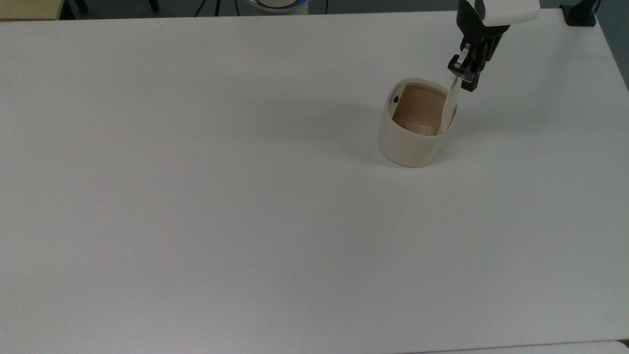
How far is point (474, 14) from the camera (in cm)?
58.8
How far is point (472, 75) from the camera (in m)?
0.680
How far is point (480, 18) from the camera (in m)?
0.588
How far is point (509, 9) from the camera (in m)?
0.518
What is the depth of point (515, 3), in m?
0.518
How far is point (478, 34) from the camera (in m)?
0.607
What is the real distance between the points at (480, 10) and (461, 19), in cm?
6.9
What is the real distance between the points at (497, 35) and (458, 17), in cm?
5.9
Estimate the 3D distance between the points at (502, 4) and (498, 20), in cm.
1.8
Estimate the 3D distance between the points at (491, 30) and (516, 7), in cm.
8.1
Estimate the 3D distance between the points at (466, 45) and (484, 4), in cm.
10.6
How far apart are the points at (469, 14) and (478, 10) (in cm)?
4.7
